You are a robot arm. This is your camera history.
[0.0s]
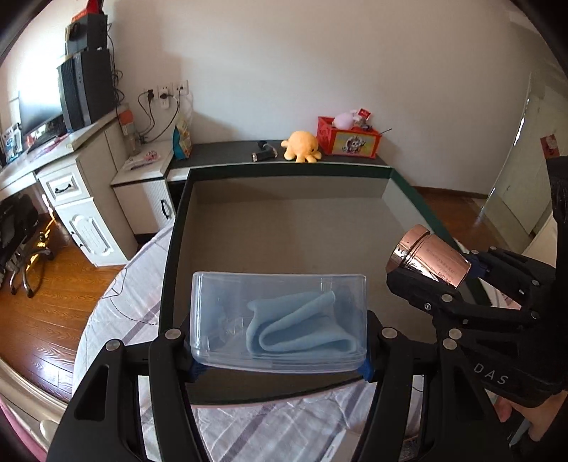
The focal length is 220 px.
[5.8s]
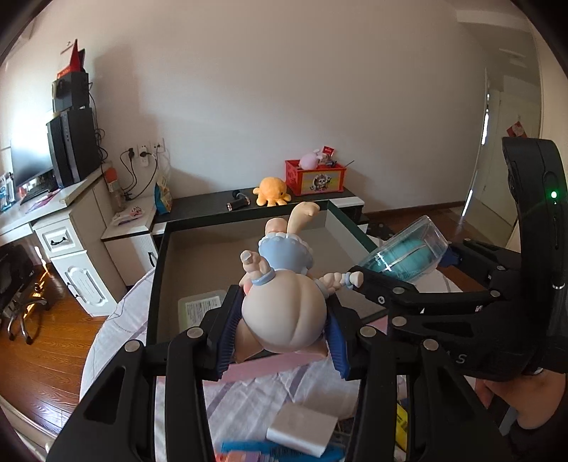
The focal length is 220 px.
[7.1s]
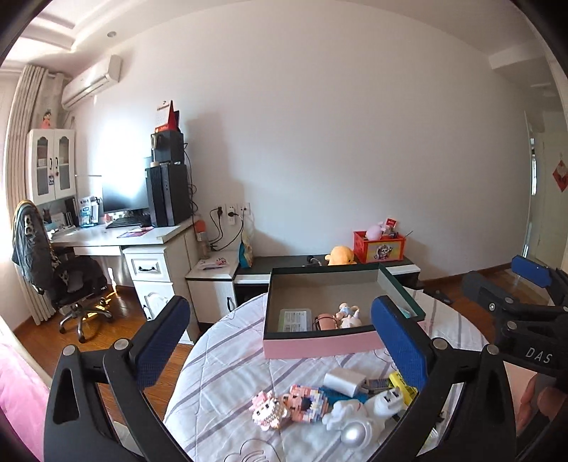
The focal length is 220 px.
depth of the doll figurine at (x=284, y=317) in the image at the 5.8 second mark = 80mm
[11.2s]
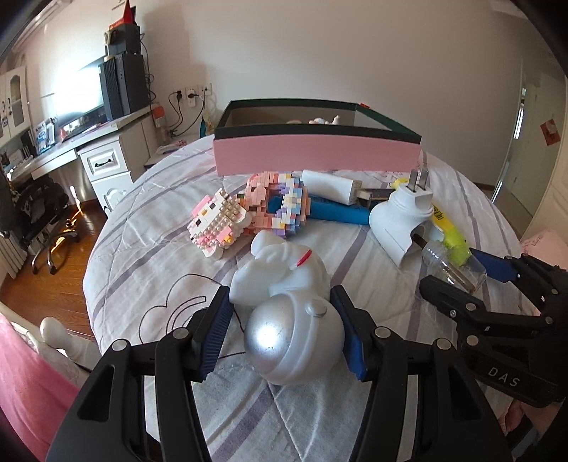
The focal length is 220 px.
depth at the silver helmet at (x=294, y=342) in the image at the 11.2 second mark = 66mm
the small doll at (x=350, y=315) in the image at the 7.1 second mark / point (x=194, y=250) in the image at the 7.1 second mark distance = 1231mm
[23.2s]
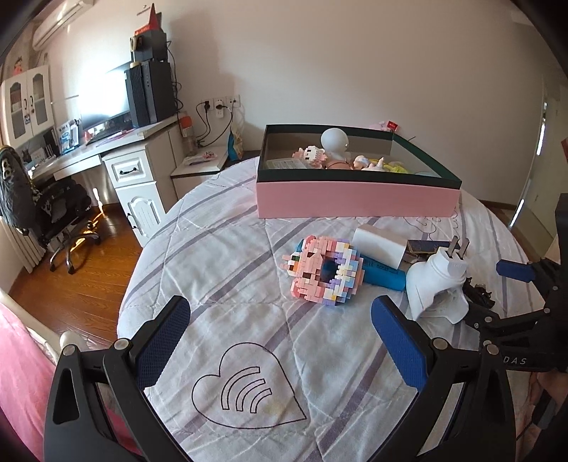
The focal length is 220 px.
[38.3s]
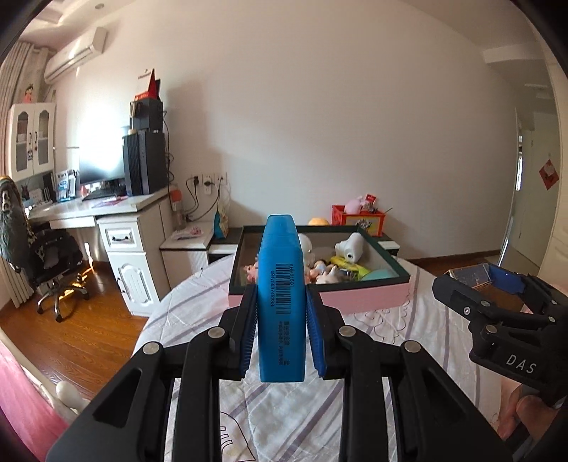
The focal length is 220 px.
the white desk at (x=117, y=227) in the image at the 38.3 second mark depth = 911mm
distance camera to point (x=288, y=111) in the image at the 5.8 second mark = 1182mm
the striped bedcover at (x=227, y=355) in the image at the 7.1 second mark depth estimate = 320mm
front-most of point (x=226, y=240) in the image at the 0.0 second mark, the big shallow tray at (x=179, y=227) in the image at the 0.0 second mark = the big shallow tray at (x=179, y=227) in the image at the 0.0 second mark
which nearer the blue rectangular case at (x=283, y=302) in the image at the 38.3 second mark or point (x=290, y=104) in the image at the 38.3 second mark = the blue rectangular case at (x=283, y=302) in the image at the 38.3 second mark
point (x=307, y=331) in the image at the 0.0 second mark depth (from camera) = 78mm
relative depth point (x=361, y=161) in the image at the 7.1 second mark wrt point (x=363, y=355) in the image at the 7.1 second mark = 1107mm
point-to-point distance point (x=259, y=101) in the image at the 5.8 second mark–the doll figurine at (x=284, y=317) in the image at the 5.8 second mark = 1304mm
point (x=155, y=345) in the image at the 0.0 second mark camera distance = 68mm
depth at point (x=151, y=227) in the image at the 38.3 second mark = 1055mm
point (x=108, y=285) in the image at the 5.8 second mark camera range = 854mm
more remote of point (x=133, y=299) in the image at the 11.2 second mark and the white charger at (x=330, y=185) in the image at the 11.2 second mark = the white charger at (x=330, y=185) in the image at the 11.2 second mark
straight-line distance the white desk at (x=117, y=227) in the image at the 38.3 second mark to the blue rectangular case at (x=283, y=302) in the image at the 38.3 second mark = 1167mm
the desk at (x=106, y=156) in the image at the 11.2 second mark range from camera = 771mm
